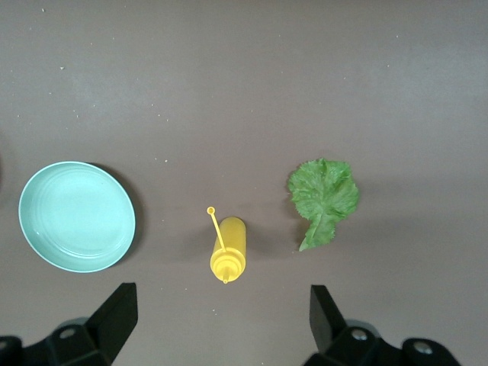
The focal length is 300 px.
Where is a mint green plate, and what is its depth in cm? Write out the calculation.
Pixel: (77, 217)
Edge pixels: (34, 174), (119, 259)
Apparent size = sqrt((119 - 34)^2 + (259 - 174)^2) = 120 px
Physical size ≈ 19.9 cm
Depth = focal length * physical size / apparent size = 300 * 19.9 / 120 = 49.8 cm
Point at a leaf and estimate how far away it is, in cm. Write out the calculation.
Pixel: (324, 191)
Edge pixels: (318, 159), (332, 238)
Apparent size = sqrt((332 - 318)^2 + (238 - 159)^2) = 80 px
Physical size ≈ 14.3 cm
Depth = focal length * physical size / apparent size = 300 * 14.3 / 80 = 53.6 cm
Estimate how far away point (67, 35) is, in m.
0.469
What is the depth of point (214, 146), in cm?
50.2
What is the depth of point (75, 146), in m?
0.502
